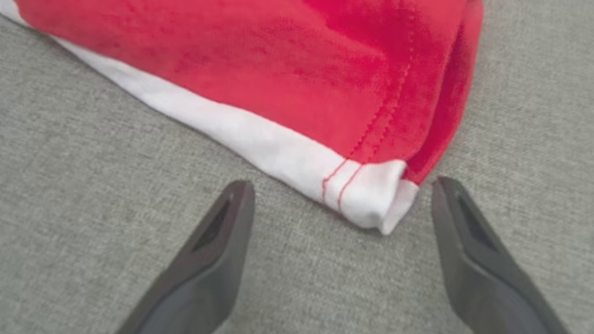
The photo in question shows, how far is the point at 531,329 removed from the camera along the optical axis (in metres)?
0.065

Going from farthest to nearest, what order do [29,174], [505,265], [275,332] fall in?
1. [29,174]
2. [275,332]
3. [505,265]

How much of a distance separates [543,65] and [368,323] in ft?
0.326

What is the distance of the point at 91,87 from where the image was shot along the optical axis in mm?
139

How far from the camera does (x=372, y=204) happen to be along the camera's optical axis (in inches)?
4.09

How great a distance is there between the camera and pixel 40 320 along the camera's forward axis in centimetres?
10.7

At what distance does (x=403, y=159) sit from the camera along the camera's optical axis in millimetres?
107

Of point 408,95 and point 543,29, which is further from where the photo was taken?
point 543,29

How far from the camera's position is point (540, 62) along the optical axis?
135 millimetres

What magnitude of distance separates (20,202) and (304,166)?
0.076m

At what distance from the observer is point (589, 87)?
0.422 feet

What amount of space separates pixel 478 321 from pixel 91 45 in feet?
0.408

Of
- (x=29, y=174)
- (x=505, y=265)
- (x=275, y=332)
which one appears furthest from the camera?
(x=29, y=174)

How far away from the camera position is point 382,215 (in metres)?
0.104

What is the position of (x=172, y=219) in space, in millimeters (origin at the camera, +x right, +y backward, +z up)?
(-31, -116, -13)

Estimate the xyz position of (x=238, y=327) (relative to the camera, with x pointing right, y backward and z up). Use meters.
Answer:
(-0.013, -0.102, -0.036)

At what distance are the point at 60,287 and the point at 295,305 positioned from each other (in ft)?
0.186

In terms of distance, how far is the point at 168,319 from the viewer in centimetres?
7.3

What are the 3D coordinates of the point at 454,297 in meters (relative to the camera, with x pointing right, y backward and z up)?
(0.031, -0.086, -0.026)

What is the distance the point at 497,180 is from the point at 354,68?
0.050 meters

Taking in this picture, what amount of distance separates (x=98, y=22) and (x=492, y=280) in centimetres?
12.1

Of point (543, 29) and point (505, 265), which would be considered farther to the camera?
point (543, 29)
